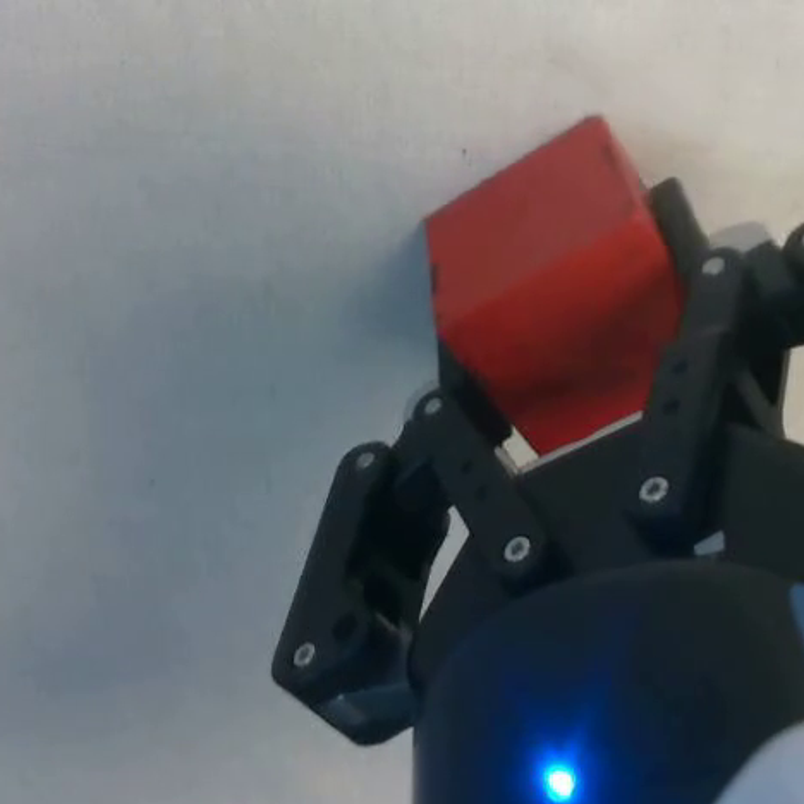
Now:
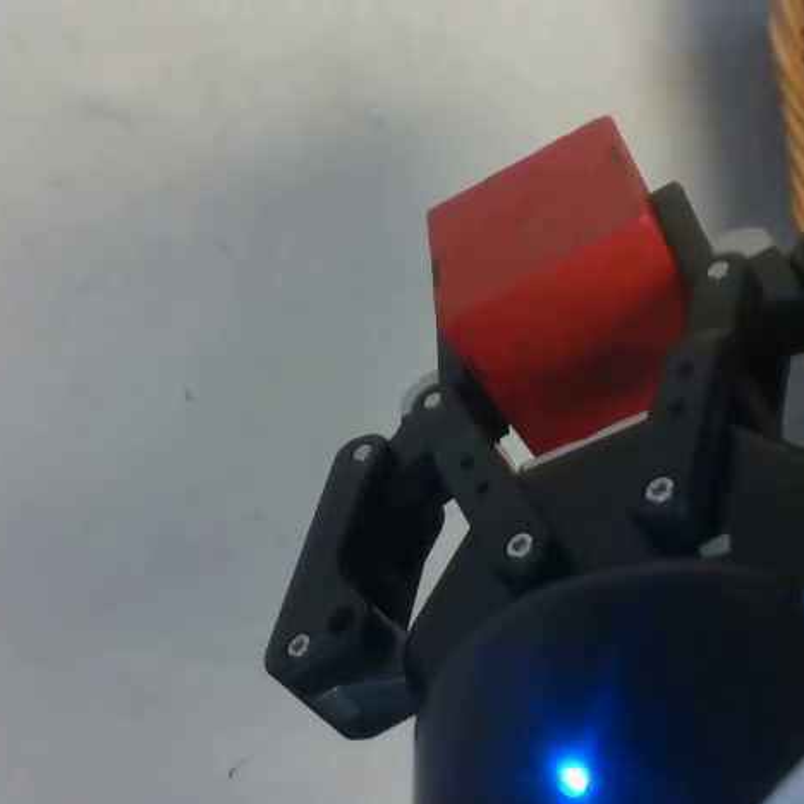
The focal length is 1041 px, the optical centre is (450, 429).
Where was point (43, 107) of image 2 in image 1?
[500, 43]
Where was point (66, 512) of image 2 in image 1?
[280, 568]
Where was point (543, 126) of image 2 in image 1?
out of view
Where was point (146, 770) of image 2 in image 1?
out of view
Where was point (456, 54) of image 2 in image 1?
out of view
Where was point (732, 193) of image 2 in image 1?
out of view
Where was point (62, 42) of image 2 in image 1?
out of view
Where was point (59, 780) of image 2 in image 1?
out of view
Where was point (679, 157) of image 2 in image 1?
out of view
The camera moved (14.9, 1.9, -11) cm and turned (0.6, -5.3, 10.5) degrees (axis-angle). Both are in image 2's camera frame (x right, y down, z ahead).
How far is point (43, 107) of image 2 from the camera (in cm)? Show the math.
Same point in image 1: (500, 43)
Lens distortion: small
Corrected for the turn = (500, 43) rotated by (-0.6, 5.3, -10.5) degrees = (526, 42)
Disparity in x = 526 - 43 = 483 px
Pixels from centre = 526 - 450 = 76 px
Depth = (focal length * move right - pixels from centre * move ahead) / disparity = (1041 * 14.9 - 76 * (-11)) / 483 = (15510.9 - (-836)) / 483 = 16346.9 / 483 = 33.8 cm
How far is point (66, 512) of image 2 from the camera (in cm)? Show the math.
Same point in image 1: (280, 568)
Lens distortion: small
Corrected for the turn = (280, 568) rotated by (-0.6, 5.3, -10.5) degrees = (406, 597)
Disparity in x = 406 - 66 = 340 px
Pixels from centre = 406 - 450 = -44 px
Depth = (focal length * move right - pixels from centre * move ahead) / disparity = (1041 * 14.9 - (-44) * (-11)) / 340 = (15510.9 - 484) / 340 = 15026.9 / 340 = 44.2 cm
